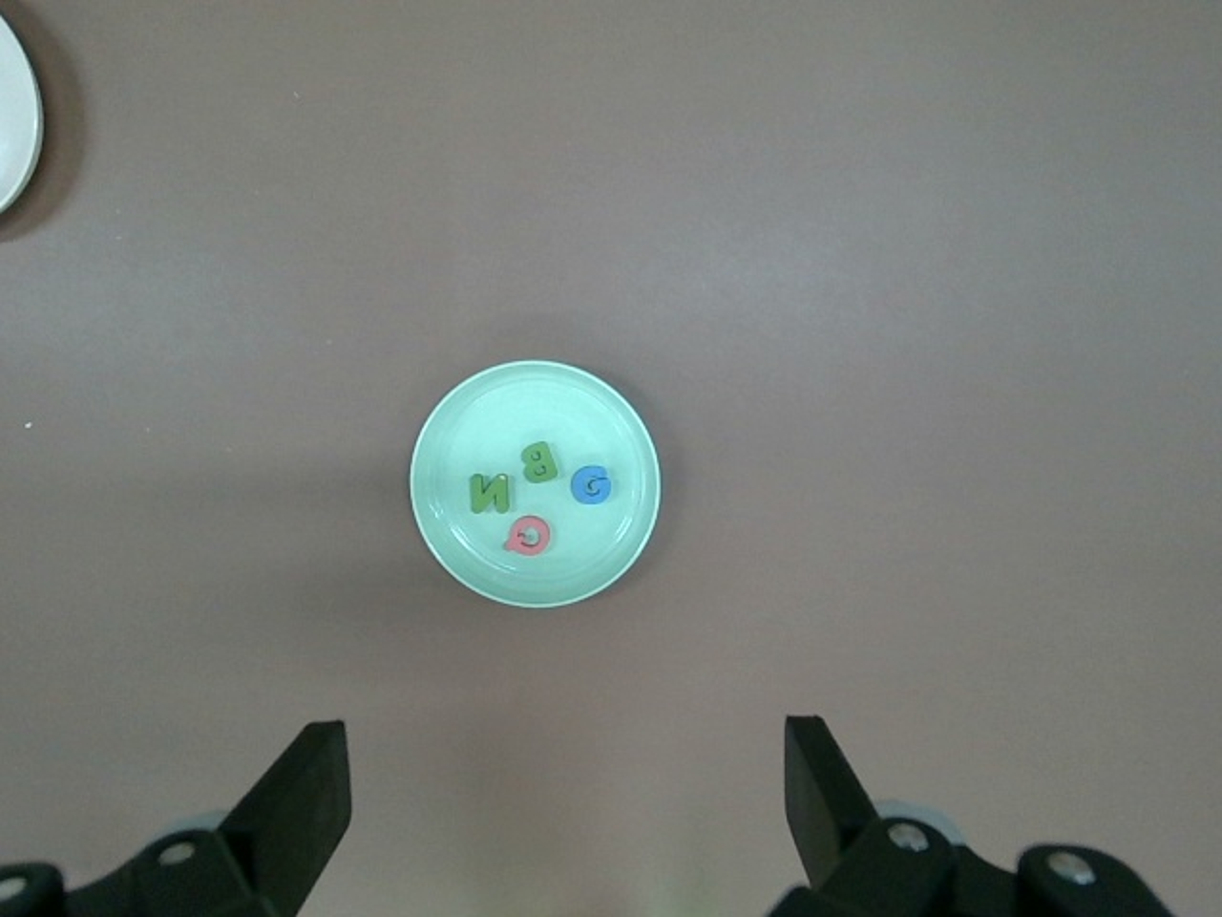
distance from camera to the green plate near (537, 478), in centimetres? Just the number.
60.3

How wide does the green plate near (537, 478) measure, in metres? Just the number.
0.197

